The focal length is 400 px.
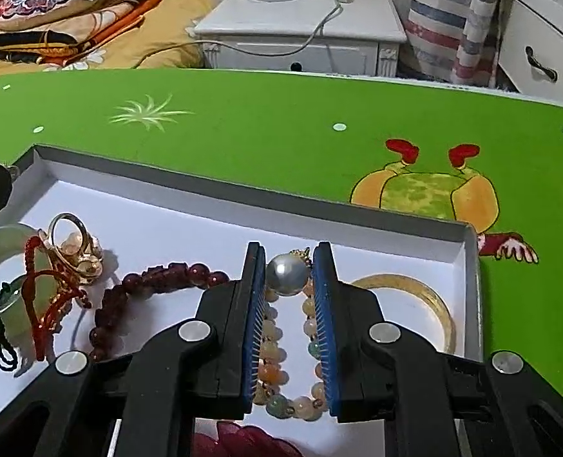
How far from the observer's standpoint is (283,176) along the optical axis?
266 millimetres

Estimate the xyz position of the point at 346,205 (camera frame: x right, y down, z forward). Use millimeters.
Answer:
(33, -12, 200)

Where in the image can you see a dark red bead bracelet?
[154, 282]

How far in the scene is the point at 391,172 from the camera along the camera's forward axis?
10.45 inches

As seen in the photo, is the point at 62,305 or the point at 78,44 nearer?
the point at 62,305

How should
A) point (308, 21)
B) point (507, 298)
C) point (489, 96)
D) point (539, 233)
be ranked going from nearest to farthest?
point (507, 298), point (539, 233), point (489, 96), point (308, 21)

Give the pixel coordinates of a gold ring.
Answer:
(71, 242)

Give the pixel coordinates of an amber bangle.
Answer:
[420,291]

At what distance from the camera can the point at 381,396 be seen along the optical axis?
6.9 centimetres

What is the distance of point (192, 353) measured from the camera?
74mm

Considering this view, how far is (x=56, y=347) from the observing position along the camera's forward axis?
0.581 ft

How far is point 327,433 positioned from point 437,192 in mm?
169

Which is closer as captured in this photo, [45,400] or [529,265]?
[45,400]

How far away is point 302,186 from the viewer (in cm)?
25.9

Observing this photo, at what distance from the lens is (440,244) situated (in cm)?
19.8

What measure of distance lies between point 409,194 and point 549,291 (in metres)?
0.112

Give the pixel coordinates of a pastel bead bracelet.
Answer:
(284, 404)

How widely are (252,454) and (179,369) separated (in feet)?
0.226

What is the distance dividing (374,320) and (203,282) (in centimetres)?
12.7

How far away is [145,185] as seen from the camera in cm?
23.4

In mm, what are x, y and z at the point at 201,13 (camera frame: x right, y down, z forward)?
(-233, -604, 1000)
